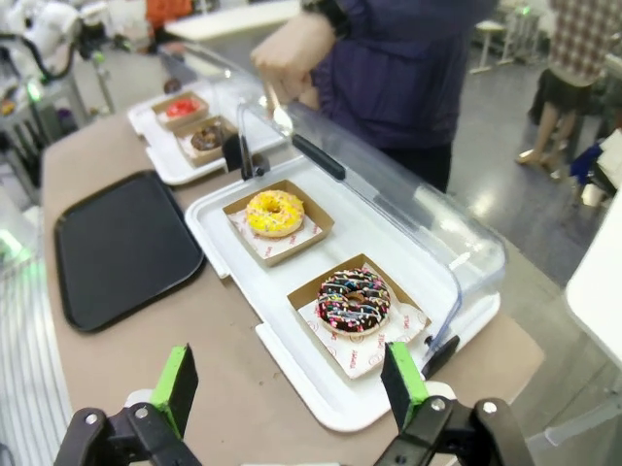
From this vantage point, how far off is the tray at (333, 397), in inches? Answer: 15.1 in
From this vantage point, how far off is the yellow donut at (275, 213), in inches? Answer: 22.7 in
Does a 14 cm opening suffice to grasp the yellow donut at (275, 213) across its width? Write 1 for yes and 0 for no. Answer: 1
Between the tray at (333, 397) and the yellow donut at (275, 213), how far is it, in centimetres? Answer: 31.1 cm
